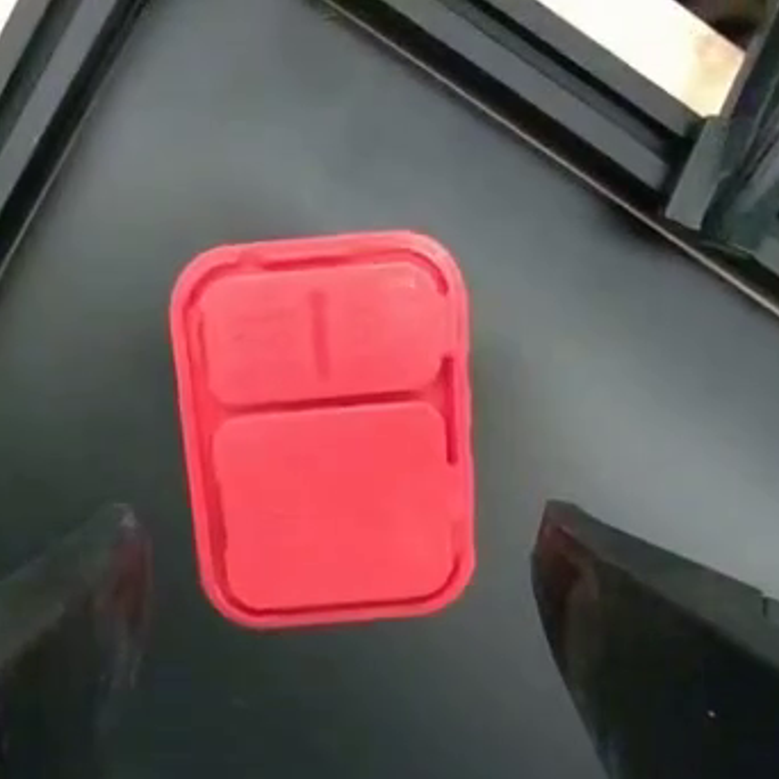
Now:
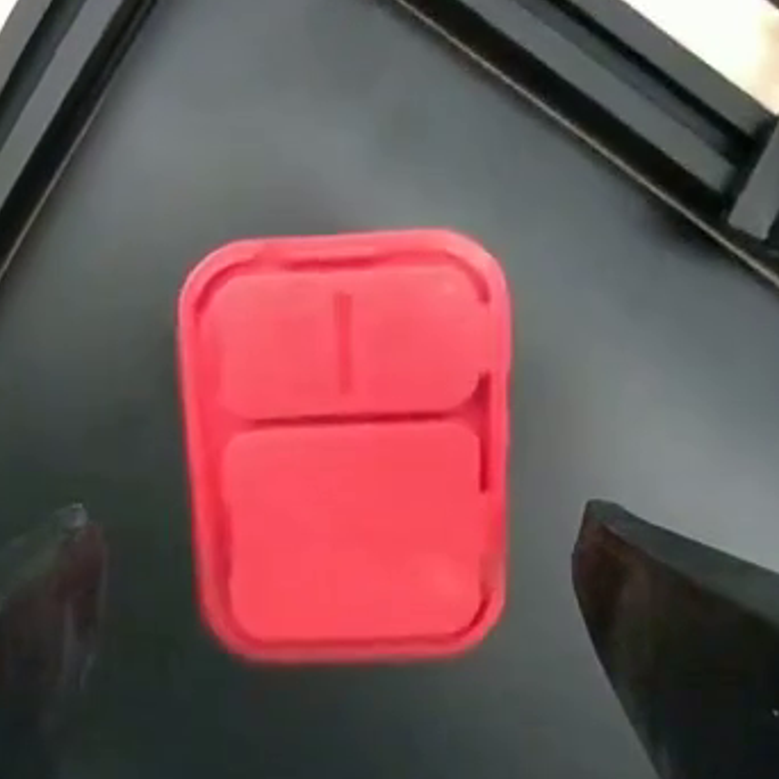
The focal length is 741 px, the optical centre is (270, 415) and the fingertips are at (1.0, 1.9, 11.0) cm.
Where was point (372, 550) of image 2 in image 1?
[352, 521]
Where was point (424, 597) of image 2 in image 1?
[401, 562]
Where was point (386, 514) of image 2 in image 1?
[363, 488]
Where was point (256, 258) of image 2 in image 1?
[239, 260]
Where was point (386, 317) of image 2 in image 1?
[357, 310]
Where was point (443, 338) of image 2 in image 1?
[408, 326]
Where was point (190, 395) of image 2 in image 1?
[183, 386]
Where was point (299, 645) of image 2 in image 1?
[289, 611]
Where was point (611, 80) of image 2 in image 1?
[555, 90]
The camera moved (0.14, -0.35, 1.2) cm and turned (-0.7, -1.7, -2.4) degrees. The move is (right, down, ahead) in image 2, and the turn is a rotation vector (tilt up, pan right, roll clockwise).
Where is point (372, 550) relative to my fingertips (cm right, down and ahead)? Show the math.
Same point in image 1: (352, 521)
Lens distortion: small
Without the rotation = (352, 521) rotated by (0.7, 1.7, 2.4) degrees = (370, 516)
Shift in y = 516 - 550 = -34 px
Pixels from centre = 516 - 415 = 101 px
Depth = (focal length * move down - pixels from centre * move ahead) / shift = (741 * (-0.35) - 101 * 1.2) / (-34) = (-259.35 - 121.2) / (-34) = -380.55 / (-34) = 11.2 cm
Right of the camera = (x - centre x) * depth / focal length = (372 - 270) * 11.2 / 741 = 1.5 cm
Down from the camera = (y - centre y) * depth / focal length = (550 - 415) * 11.2 / 741 = 2.0 cm
Offset = (right, down, depth) - fingertips = (1.5, 2.0, 11.2) - (1.0, 1.9, 11.0) = (0.5, 0.1, 0.2) cm
Would the fingertips close on that exact spot? yes
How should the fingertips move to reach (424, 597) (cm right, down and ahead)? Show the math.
Same point in image 1: (401, 562)
Lens distortion: small
Without the rotation = (401, 562) rotated by (0.7, 1.7, 2.4) degrees = (417, 559)
Shift in y = 559 - 597 = -38 px
Pixels from centre = 559 - 415 = 144 px
Depth = (focal length * move down - pixels from centre * move ahead) / shift = (741 * (-0.35) - 144 * 1.2) / (-38) = (-259.35 - 172.8) / (-38) = -432.15 / (-38) = 11.4 cm
Right of the camera = (x - centre x) * depth / focal length = (424 - 270) * 11.4 / 741 = 2.4 cm
Down from the camera = (y - centre y) * depth / focal length = (597 - 415) * 11.4 / 741 = 2.8 cm
Offset = (right, down, depth) - fingertips = (2.4, 2.8, 11.4) - (1.0, 1.9, 11.0) = (1.4, 0.9, 0.4) cm
Would the fingertips close on that exact spot? maybe
